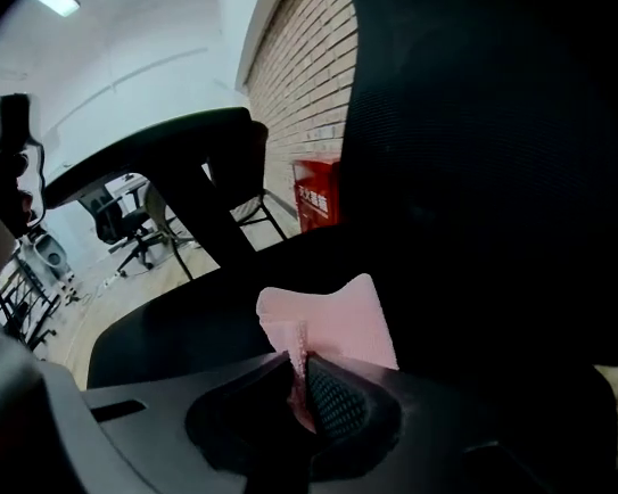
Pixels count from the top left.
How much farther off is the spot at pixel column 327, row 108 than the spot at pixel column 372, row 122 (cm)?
45.8 cm
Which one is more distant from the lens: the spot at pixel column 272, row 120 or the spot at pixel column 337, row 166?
the spot at pixel column 272, row 120
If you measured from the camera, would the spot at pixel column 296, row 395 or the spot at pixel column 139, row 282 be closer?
the spot at pixel column 296, row 395
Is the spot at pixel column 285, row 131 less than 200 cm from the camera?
yes
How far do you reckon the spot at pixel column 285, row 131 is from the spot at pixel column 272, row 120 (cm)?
30.3 cm
